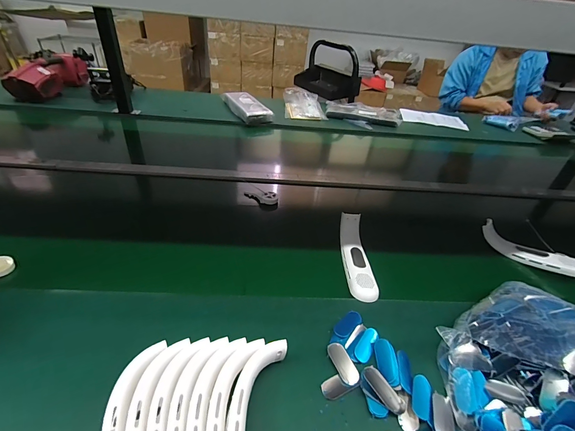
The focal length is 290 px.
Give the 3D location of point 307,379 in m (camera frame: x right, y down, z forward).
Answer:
(0.027, 0.222, 0.395)

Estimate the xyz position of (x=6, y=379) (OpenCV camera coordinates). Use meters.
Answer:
(-0.348, 0.203, 0.361)

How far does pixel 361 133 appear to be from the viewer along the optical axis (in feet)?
3.91

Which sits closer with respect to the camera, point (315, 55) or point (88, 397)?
point (88, 397)

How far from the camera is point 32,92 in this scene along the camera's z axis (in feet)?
3.56

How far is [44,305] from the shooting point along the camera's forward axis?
45.0 cm

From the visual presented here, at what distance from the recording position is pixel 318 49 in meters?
1.66

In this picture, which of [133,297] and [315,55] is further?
[315,55]

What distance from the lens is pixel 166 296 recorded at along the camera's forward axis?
1.646 feet

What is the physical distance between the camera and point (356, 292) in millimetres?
515

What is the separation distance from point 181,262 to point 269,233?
0.96 meters

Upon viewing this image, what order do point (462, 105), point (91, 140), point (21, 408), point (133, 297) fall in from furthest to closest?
point (462, 105) > point (91, 140) > point (133, 297) > point (21, 408)

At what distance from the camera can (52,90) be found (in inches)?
45.02

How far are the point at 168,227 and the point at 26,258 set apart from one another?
92.2 centimetres

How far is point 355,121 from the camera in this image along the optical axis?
1.23 m

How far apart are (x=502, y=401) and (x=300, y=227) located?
1266 mm

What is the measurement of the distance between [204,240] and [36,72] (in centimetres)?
94.3

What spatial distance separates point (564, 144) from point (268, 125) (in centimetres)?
125.3

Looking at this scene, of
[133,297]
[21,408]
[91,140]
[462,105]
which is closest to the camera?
[21,408]

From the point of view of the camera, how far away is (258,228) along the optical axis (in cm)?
161.1

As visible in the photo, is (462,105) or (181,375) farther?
(462,105)

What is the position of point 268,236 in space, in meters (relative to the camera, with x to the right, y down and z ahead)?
(-0.107, 0.115, 1.631)

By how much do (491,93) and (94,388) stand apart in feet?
6.70
